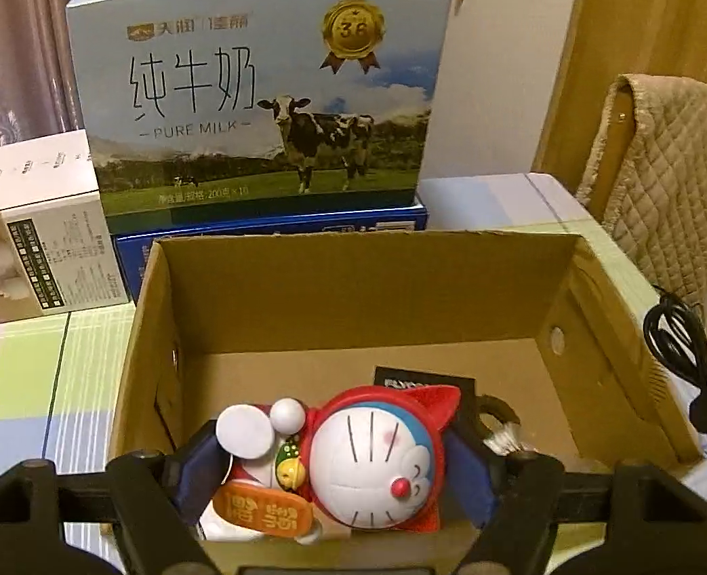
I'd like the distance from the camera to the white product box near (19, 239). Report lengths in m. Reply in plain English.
Estimated at 0.371 m.
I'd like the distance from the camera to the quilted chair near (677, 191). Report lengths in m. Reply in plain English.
Estimated at 0.706 m.
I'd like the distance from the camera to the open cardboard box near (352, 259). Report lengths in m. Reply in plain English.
Estimated at 0.371 m.
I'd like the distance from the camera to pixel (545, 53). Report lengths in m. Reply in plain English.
Estimated at 0.637 m.
